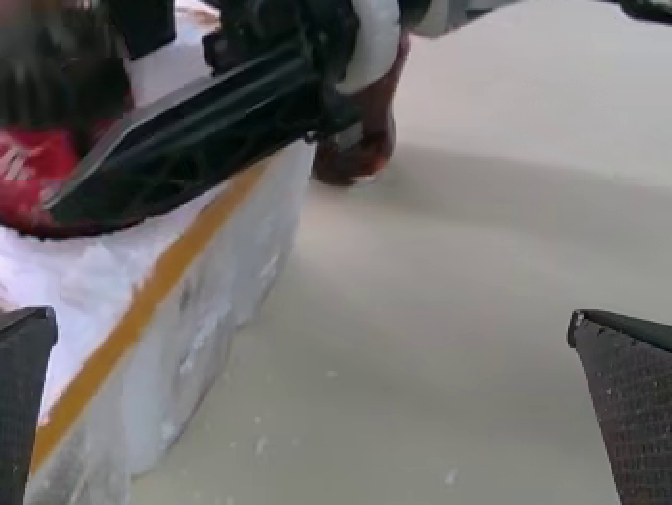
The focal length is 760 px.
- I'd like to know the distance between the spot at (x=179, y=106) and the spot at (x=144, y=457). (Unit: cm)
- approximately 12.2 cm
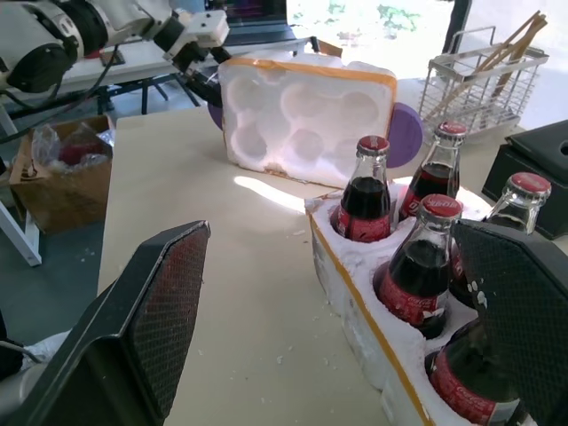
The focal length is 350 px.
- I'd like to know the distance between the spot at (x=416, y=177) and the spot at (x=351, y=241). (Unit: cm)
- approximately 9.5 cm
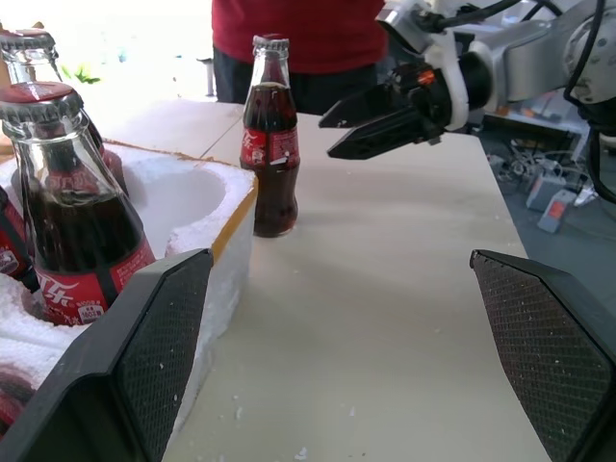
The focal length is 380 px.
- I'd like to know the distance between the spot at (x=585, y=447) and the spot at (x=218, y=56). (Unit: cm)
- approximately 91.2 cm
